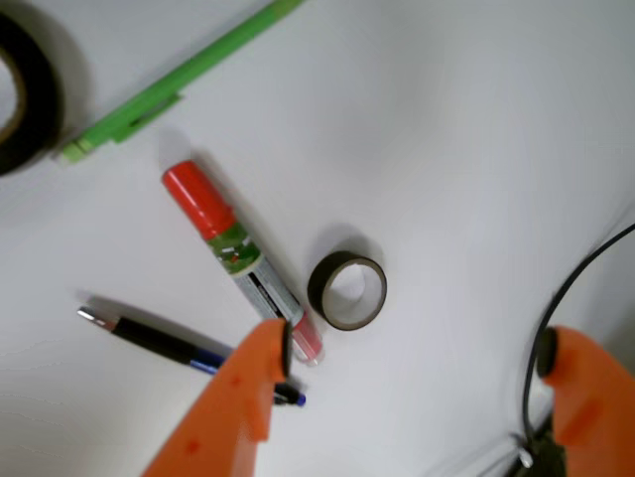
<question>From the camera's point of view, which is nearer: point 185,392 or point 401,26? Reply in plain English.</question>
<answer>Point 185,392 is closer to the camera.</answer>
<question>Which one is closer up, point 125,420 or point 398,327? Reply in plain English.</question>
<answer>Should be point 125,420.</answer>
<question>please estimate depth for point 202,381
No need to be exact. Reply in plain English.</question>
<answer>Point 202,381 sits about 178 mm away.</answer>
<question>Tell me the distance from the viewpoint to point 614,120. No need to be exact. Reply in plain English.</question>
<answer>Depth: 326 mm.</answer>
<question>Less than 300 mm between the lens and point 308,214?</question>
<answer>yes</answer>
